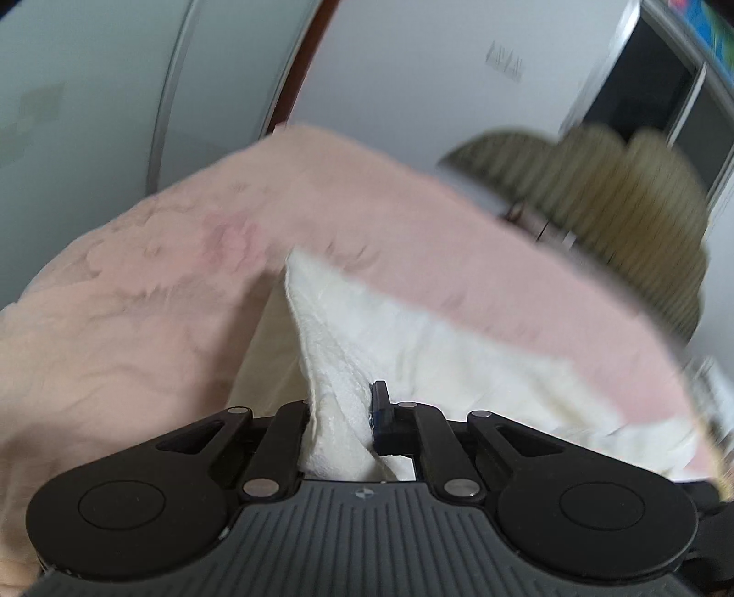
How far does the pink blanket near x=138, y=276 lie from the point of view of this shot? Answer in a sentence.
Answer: The estimated depth of the pink blanket near x=138, y=276 from the camera is 21.5cm.
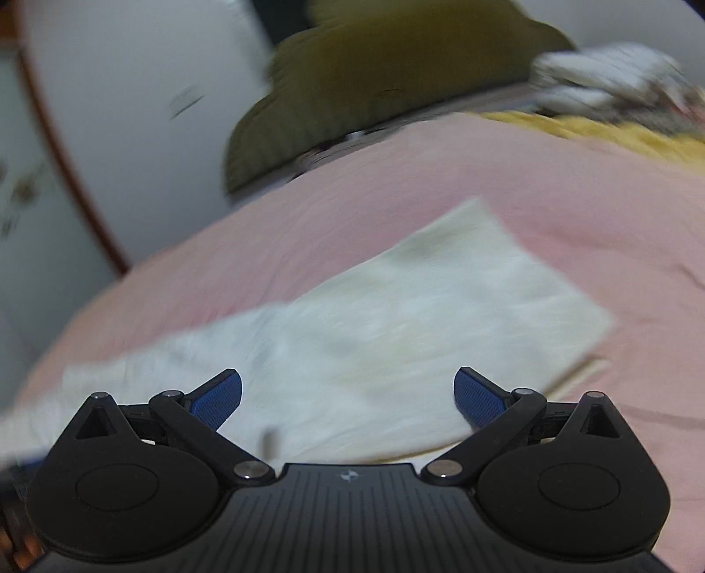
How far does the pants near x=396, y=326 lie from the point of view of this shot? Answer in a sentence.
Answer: The estimated depth of the pants near x=396, y=326 from the camera is 20.8cm.
